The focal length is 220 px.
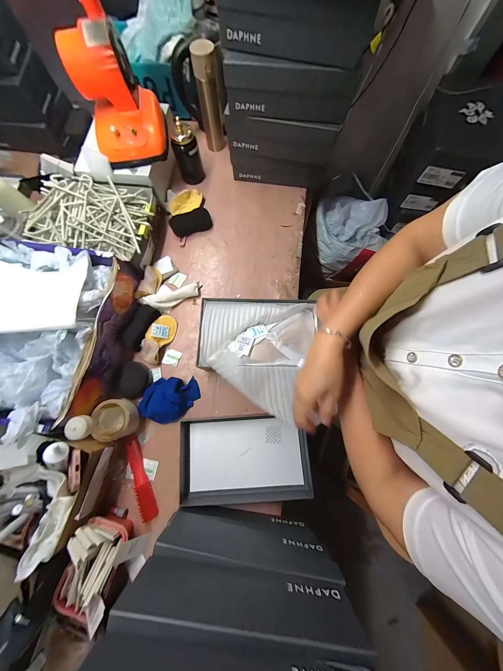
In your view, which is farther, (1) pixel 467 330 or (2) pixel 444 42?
(2) pixel 444 42

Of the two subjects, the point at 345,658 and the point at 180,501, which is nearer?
the point at 345,658

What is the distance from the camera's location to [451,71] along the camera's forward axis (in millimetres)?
637

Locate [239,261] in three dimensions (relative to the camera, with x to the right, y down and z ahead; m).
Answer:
(-0.038, -0.232, 0.680)

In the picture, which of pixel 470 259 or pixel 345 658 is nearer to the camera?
pixel 470 259

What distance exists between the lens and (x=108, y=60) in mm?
492

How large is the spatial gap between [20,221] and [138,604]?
0.884 meters

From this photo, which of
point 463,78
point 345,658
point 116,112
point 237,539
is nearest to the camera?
point 345,658

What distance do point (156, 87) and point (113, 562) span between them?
1.331 m

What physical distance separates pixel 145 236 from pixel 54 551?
0.711 meters

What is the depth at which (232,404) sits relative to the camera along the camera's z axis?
0.580 m

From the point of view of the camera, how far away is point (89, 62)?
49.3 cm

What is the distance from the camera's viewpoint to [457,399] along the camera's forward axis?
19.5 cm

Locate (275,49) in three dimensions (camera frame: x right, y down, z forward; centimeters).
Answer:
(5.0, -60.4, 46.2)

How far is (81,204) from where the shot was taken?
0.596 meters

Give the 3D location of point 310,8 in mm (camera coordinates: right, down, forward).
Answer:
(106, -587, 392)

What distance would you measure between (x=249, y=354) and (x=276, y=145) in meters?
0.590

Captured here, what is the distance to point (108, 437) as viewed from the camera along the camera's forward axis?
49.8 cm

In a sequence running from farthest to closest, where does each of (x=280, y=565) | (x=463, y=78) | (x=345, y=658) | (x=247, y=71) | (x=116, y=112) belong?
(x=463, y=78) > (x=116, y=112) > (x=247, y=71) > (x=280, y=565) > (x=345, y=658)

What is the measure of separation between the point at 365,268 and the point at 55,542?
28.78 inches

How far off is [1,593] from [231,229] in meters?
0.927

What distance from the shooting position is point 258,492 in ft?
1.707

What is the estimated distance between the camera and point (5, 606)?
364 millimetres
